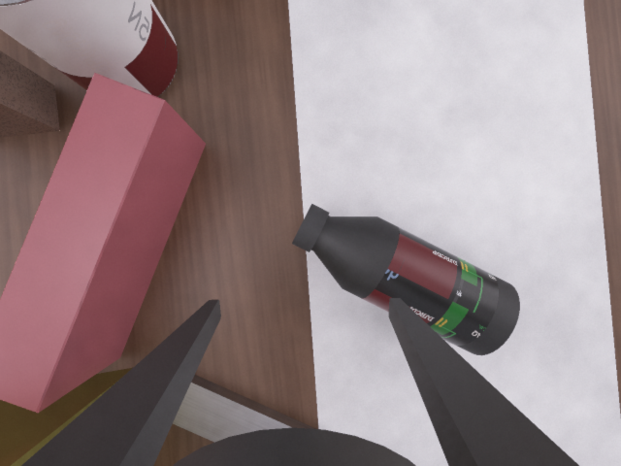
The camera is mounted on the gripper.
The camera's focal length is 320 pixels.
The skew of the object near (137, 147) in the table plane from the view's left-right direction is 69 deg.
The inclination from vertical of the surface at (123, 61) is 0 deg.
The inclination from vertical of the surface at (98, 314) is 0 deg.
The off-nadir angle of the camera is 3 deg.
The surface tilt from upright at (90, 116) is 90 deg.
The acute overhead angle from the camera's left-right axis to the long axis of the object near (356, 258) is 27 deg.
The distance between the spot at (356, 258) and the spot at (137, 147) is 5.2 in.
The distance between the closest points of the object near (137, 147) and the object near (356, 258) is 3.4 in.
